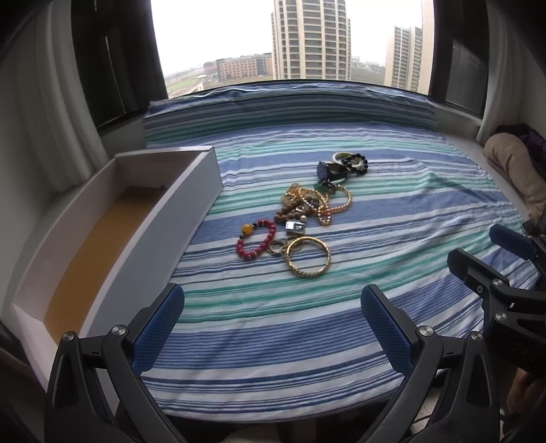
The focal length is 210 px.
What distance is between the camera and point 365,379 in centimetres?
18.2

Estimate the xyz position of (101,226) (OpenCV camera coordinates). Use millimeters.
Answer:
(-410, 2, 388)

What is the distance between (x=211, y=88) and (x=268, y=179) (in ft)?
1.769

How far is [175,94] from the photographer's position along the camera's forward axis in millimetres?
693

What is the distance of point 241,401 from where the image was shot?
17.7 centimetres

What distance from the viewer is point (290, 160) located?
499 millimetres

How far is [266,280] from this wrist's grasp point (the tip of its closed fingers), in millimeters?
165

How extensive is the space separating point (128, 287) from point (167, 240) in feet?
0.314

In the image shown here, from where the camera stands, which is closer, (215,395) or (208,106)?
(215,395)

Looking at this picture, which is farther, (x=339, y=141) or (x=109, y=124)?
(x=109, y=124)

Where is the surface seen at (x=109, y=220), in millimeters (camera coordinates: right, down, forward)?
(-393, -12, 401)

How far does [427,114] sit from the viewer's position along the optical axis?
2.096 ft

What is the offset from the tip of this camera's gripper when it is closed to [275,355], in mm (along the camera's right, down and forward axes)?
(6, 120, 87)

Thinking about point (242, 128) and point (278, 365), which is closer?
point (278, 365)

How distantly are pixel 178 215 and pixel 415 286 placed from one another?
14.88 inches

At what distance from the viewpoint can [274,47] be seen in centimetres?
62.0

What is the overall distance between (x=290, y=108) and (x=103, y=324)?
2.451 feet

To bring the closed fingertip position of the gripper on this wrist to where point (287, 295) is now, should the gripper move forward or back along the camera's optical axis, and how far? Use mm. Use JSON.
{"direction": "forward", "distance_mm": 142}

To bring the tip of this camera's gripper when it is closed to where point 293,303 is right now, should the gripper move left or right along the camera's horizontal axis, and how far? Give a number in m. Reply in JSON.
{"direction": "right", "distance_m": 0.030}

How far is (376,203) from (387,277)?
16.5 cm

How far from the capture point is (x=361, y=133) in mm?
603

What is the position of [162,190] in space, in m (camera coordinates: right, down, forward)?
(-0.262, -0.085, 0.455)

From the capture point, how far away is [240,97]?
60.6 cm

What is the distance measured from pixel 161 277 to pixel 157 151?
0.900 ft

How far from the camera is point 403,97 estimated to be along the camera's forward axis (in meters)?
0.615

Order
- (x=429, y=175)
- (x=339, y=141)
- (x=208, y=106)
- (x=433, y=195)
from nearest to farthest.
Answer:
(x=433, y=195) → (x=429, y=175) → (x=339, y=141) → (x=208, y=106)

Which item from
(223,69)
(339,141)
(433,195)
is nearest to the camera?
(433,195)
